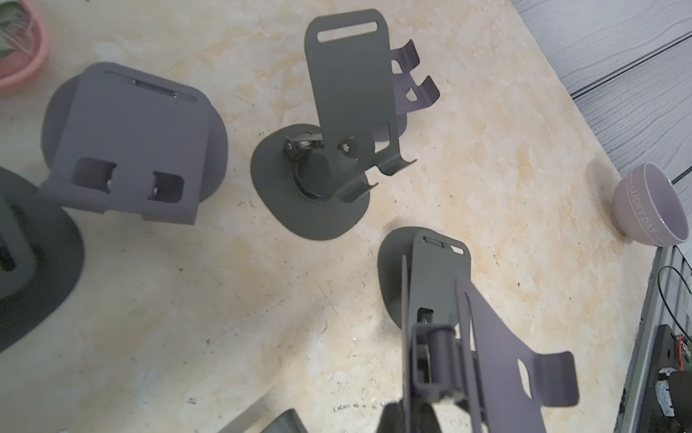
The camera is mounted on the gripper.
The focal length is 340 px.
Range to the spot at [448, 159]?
Approximately 12.9 in.
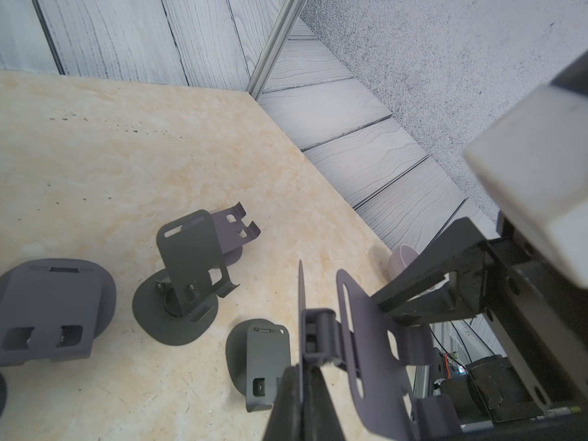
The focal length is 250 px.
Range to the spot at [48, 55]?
Approximately 14.1 in.
